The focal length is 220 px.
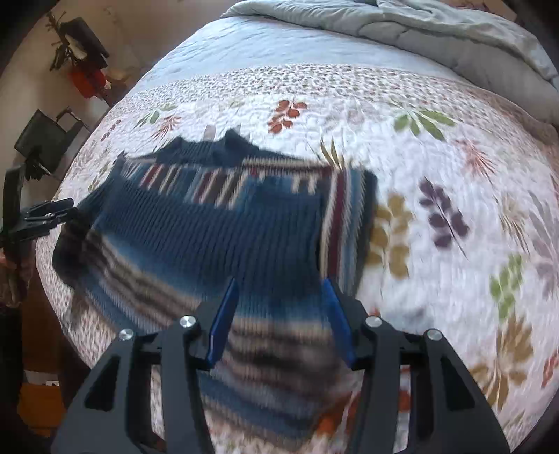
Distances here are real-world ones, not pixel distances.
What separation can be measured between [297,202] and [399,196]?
0.12 metres

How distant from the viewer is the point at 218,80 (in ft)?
1.50

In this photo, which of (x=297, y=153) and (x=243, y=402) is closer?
(x=243, y=402)

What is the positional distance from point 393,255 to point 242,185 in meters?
0.19

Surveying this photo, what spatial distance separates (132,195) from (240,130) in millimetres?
206

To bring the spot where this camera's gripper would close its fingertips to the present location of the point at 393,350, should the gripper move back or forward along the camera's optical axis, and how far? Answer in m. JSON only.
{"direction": "back", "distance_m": 0.070}

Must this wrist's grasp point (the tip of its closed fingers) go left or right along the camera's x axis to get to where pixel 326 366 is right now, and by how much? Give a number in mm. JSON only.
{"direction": "right", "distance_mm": 41}

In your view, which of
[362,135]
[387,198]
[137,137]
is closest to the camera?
[387,198]

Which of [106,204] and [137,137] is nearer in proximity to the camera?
[106,204]

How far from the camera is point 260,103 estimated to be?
1.160ft

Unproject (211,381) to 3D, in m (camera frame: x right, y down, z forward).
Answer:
(-0.073, 0.161, 0.179)

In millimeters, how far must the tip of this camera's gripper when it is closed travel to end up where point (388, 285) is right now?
120

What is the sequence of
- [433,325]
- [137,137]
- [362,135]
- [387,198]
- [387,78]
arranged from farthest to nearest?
[137,137]
[387,78]
[362,135]
[387,198]
[433,325]

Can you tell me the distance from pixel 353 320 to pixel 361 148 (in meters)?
0.25

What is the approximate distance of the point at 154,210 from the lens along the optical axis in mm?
262

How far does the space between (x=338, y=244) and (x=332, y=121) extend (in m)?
0.20

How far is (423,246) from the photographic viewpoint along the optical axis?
0.628 ft

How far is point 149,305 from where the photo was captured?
0.737 ft

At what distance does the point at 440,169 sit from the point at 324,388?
29.3 centimetres

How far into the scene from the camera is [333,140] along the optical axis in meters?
0.28

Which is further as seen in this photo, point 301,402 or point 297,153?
point 297,153

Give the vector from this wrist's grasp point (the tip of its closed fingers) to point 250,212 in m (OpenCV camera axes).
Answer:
(-0.034, -0.055, 0.103)

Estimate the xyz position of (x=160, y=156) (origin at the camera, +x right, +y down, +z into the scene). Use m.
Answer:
(-0.218, -0.133, 0.330)

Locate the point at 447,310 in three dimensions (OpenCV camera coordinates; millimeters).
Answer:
(169, 82, 158)

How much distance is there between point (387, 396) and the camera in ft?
0.14

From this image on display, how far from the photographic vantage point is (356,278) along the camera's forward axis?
0.645ft

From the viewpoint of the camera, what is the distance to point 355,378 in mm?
160
